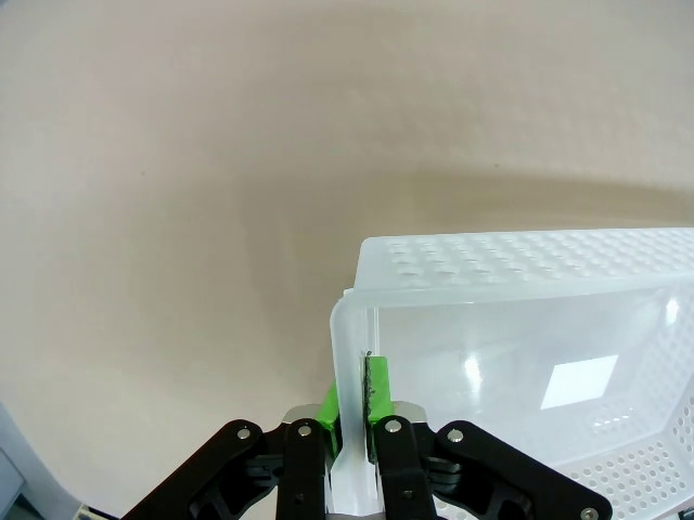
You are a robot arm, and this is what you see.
Prompt: Guess how far the surface at x=405, y=134 is from the lens. Give it in centimetres. Leave out the unit.
Response: 17.3

Prompt: Need the closer of the surface at x=34, y=195 and the surface at x=401, y=404 to the camera.
Response: surface at x=401, y=404

Prompt: Please tell me the depth of the surface at x=41, y=345 as seen from the camera. Give it in centimetres. Leave out the unit.
Response: 26.3

Prompt: How far off is the surface at x=551, y=397 from whoever took this picture in centimetres? Leave out the unit.
Response: 21.6

Prompt: What's the depth to the surface at x=337, y=137 in centimetres? Leave out the unit.
Response: 17.7

